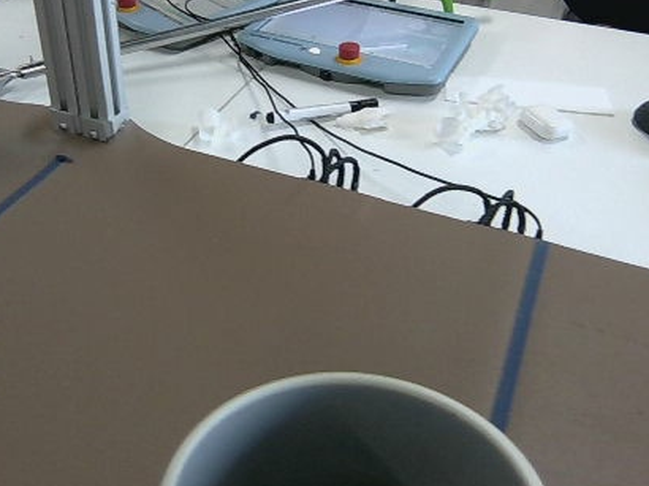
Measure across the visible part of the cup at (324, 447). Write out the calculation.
Physical size ≈ 6.6 cm
Endpoints: (179, 447), (515, 447)
Size in the image = 515 - 179 = 336 px
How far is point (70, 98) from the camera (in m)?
0.641
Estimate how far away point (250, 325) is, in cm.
48.7
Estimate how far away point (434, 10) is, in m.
1.113
